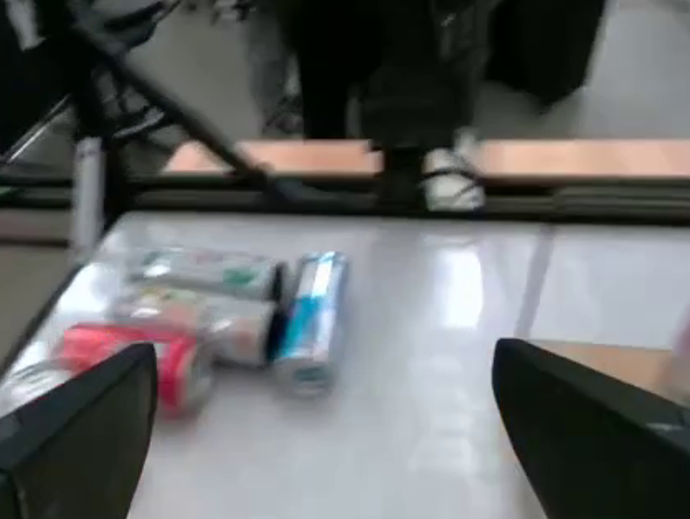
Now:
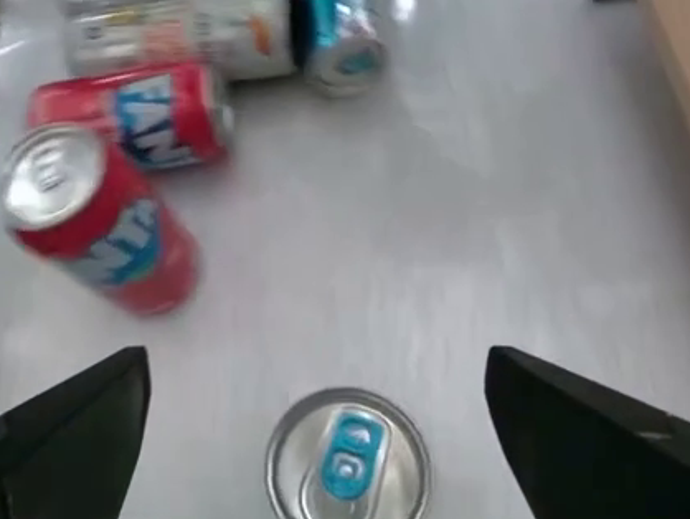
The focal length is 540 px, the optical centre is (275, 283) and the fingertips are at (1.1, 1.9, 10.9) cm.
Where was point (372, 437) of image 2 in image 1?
out of view
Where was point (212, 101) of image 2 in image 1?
[191, 370]
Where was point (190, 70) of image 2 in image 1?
[184, 343]
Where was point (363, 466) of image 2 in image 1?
out of view
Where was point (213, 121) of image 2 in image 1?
[186, 384]
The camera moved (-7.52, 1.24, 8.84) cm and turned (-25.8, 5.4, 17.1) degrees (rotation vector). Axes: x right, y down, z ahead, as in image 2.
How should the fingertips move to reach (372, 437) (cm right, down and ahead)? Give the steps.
Match in image 1: out of view, so can't triangulate
Depth ≈ 16.6 cm
Right of the camera = (x − centre x) × depth / focal length = (372 − 275) × 16.6 / 540 = 3.0 cm
Down from the camera = (y − centre y) × depth / focal length = (437 − 283) × 16.6 / 540 = 4.7 cm
From the fingertips = (right, down, depth) − fingertips = (3.0, 4.7, 16.6) − (1.1, 1.9, 10.9) = (1.9, 2.8, 5.7) cm
Would the fingertips close on that exact spot? no
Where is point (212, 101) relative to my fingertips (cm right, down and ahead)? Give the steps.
Match in image 1: (191, 370)
Lens distortion: small
Corrected for the turn = (191, 370) rotated by (25.8, -5.4, -17.1) degrees = (129, 155)
Parallax in x = 129 − 212 = -83 px
Pixels from centre = 129 − 275 = -146 px
Depth = (focal length × move right − pixels from centre × move ahead) / parallax = (540 × (-7.52) − (-146) × 8.84) / (-83) = (-4060.8 − (-1290.64)) / (-83) = -2770.16 / (-83) = 33.4 cm
Right of the camera = (x − centre x) × depth / focal length = (212 − 275) × 33.4 / 540 = -3.9 cm
Down from the camera = (y − centre y) × depth / focal length = (101 − 283) × 33.4 / 540 = -11.3 cm
From the fingertips = (right, down, depth) − fingertips = (-3.9, -11.3, 33.4) − (1.1, 1.9, 10.9) = (-5.0, -13.2, 22.5) cm
Would the fingertips close on that exact spot? no
